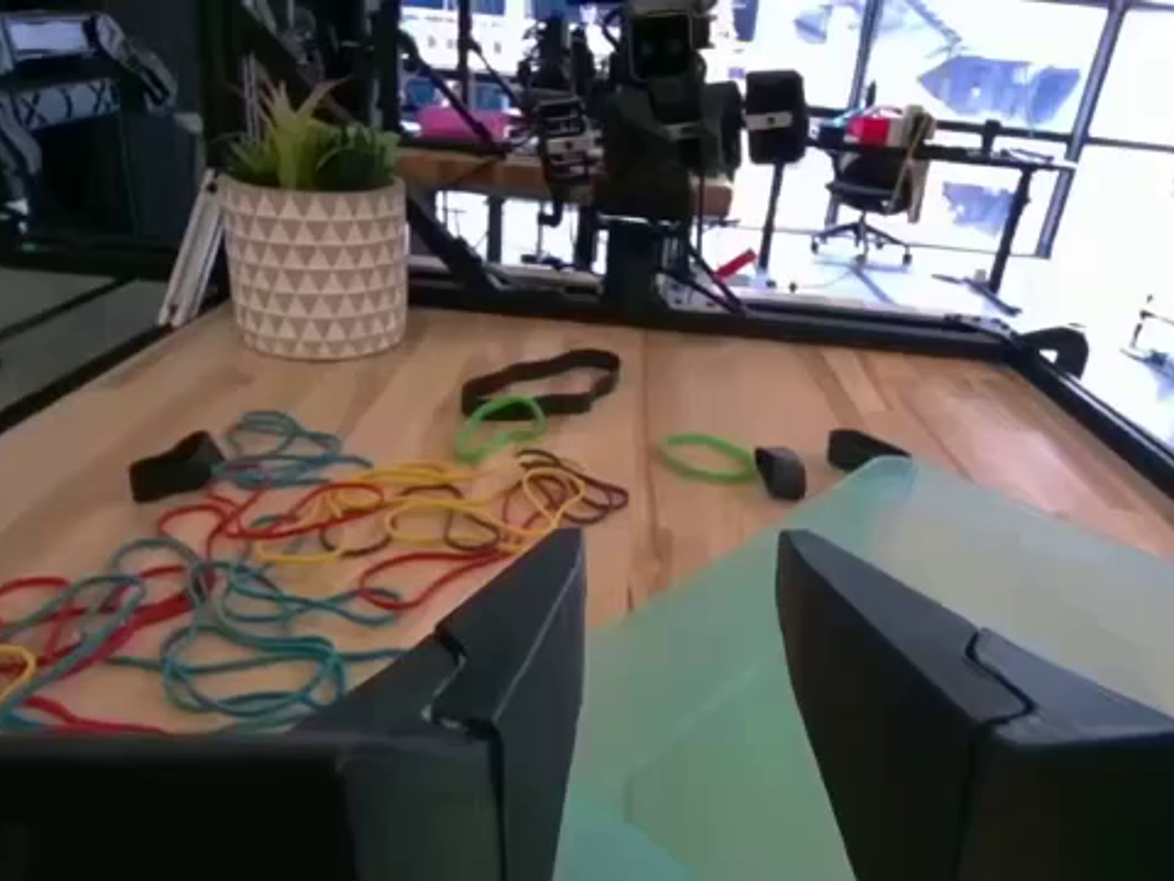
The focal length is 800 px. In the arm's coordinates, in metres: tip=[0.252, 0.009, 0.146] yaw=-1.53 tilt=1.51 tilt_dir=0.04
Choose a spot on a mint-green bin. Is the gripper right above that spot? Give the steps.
Mint-green bin: pixel (695, 791)
Going straight down, the gripper lands: below the picture
Gap right in the picture ≈ 0.022 m
Gap up in the picture ≈ 0.108 m
Picture right, in the arm's axes = (cos(yaw), sin(yaw)) = (cos(-1.53), sin(-1.53)) = (0.041, -0.999)
Picture up, in the arm's axes = (-sin(yaw), cos(yaw)) = (0.999, 0.041)
Move = gap right × picture right + gap up × picture up = 0.022 × (0.041, -0.999) + 0.108 × (0.999, 0.041) = (0.109, -0.018) m
New position = tip + move = (0.252, 0.009) + (0.109, -0.018) = (0.361, -0.009) m
Length of the move = √(0.109² + (-0.018)²) = 0.110 m
Lined up (within 0.02 m)? 0.110 ≥ 0.02, so no
